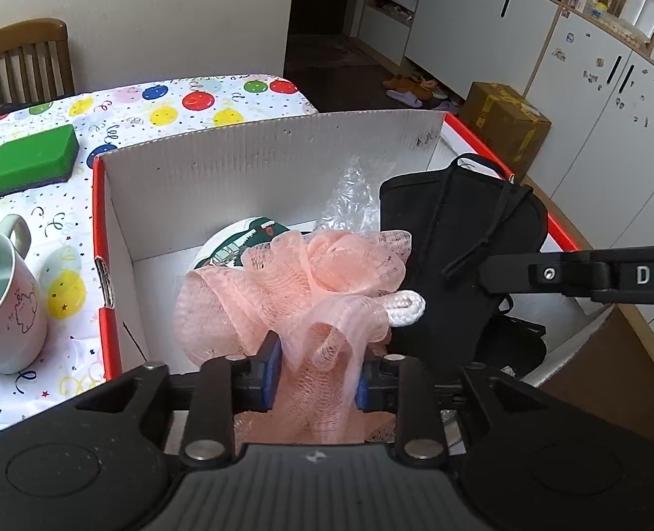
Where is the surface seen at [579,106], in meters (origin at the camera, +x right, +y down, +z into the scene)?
(1.107, -0.674, 1.238)

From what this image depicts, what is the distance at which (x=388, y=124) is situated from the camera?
267 millimetres

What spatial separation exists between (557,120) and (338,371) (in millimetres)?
1768

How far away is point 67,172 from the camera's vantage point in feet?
0.98

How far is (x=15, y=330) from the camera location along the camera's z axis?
16.4 centimetres

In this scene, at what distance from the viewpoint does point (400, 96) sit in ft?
6.68

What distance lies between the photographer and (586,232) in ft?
4.60

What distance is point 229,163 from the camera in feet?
0.77

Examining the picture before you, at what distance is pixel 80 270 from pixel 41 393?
0.11m

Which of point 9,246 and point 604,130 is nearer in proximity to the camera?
point 9,246

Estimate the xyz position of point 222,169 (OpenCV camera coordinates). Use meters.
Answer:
(-0.070, -0.064, 0.237)

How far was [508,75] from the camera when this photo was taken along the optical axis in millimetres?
1522

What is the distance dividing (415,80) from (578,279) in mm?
2425

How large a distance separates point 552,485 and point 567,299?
0.21m

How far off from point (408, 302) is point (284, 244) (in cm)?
5.6

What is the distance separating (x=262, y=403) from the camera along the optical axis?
9.5 cm

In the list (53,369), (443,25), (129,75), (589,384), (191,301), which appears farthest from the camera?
(443,25)

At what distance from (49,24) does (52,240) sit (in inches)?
33.31

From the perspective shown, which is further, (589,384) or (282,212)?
(589,384)

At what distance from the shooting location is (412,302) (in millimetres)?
140

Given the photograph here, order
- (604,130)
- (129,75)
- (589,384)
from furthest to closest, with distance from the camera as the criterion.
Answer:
(604,130) > (589,384) > (129,75)

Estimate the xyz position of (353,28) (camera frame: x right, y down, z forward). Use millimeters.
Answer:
(218, -1837, 2477)

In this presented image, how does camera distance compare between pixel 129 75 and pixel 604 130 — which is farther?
pixel 604 130
